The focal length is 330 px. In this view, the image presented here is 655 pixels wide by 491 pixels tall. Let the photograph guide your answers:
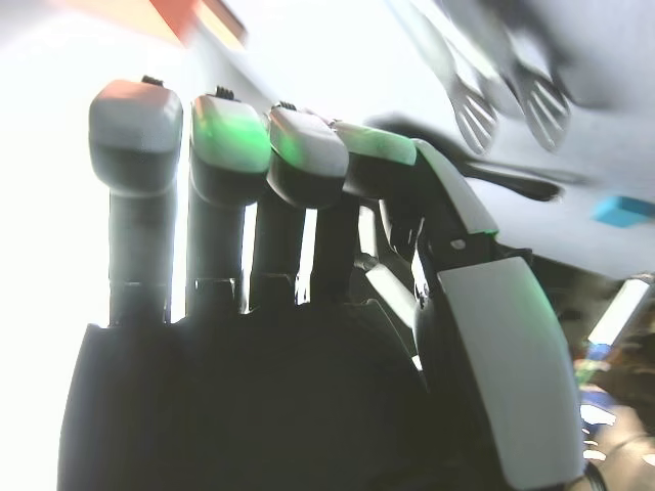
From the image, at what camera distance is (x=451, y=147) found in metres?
0.39

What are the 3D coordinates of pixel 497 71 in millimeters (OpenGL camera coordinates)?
(129, 147, -241)

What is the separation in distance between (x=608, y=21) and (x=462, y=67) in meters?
0.10

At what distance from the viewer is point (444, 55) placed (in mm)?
251

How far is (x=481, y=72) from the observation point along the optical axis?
0.25 meters

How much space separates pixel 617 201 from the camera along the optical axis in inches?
12.80

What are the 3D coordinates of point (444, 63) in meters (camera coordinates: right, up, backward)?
(0.094, 0.163, -0.260)

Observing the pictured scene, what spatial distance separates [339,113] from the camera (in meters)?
0.44

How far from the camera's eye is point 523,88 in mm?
242

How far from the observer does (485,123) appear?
0.953 ft

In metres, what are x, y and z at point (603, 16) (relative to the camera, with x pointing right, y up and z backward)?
(0.152, 0.137, -0.167)

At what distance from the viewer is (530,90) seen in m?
0.24

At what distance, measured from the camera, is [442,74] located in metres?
0.27

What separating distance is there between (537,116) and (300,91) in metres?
0.29
